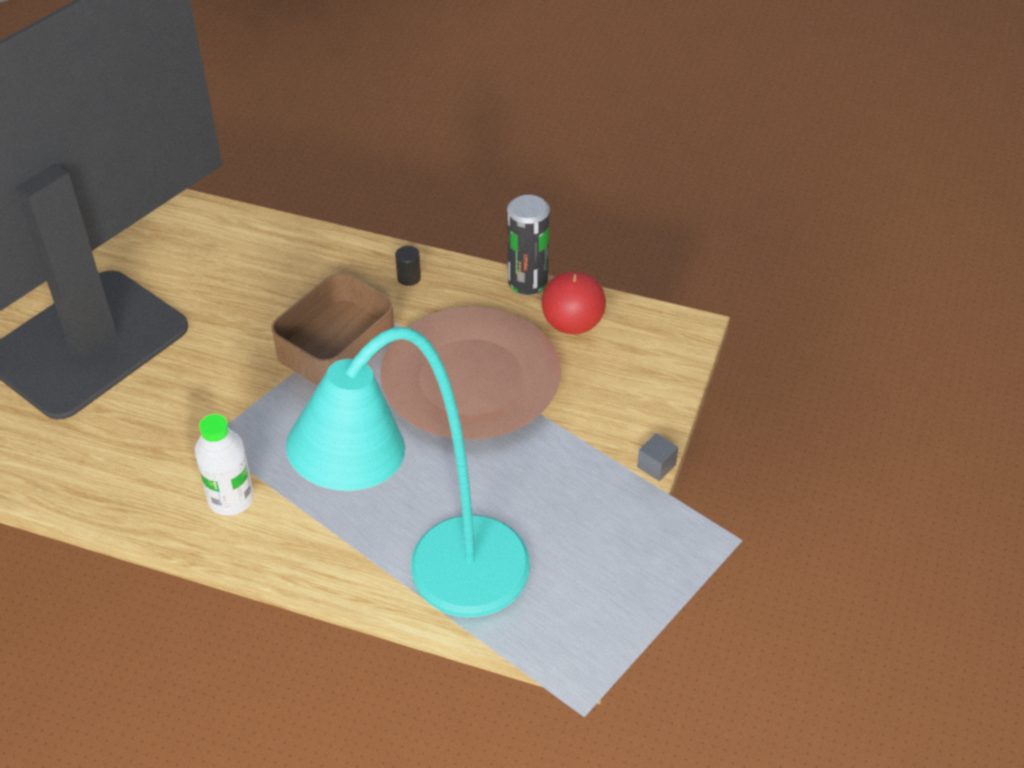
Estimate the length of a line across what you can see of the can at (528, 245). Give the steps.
Actual size ≈ 5.1 cm
Edges: (508, 245), (548, 245)
Apparent size = 548 - 508 = 40 px
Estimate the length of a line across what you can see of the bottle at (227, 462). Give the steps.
Actual size ≈ 5.0 cm
Edges: (200, 470), (245, 458)
Apparent size = √((245 - 200)² + (470 - 458)²) = 47 px
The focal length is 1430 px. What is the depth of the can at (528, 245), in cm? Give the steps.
Depth = focal length · actual size / apparent size = 1430 · 5.1 / 40 = 182.3 cm
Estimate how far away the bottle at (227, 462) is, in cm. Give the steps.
Depth = focal length · actual size / apparent size = 1430 · 5.0 / 47 = 152.1 cm
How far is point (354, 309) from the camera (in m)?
1.865
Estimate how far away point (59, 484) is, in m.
1.677
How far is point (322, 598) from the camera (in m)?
1.570
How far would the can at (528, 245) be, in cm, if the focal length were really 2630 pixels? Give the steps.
Depth = focal length · actual size / apparent size = 2630 · 5.1 / 40 = 335.3 cm
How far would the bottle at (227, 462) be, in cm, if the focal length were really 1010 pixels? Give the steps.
Depth = focal length · actual size / apparent size = 1010 · 5.0 / 47 = 107.4 cm
